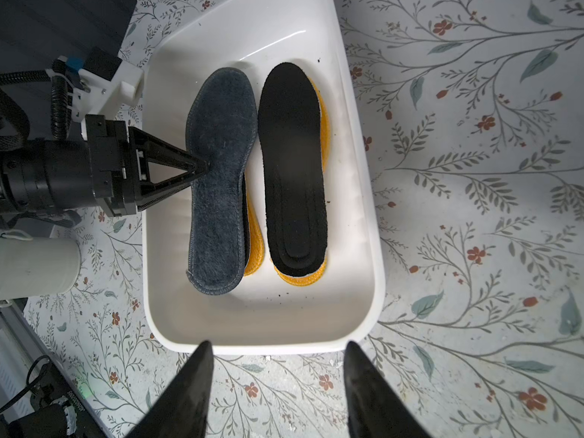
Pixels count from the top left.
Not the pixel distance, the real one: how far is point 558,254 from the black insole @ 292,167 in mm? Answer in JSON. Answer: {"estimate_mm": 235}
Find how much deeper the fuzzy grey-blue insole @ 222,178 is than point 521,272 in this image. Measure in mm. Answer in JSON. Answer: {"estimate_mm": 77}
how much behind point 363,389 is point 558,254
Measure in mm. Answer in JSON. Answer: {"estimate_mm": 133}
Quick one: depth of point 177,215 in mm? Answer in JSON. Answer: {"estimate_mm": 318}
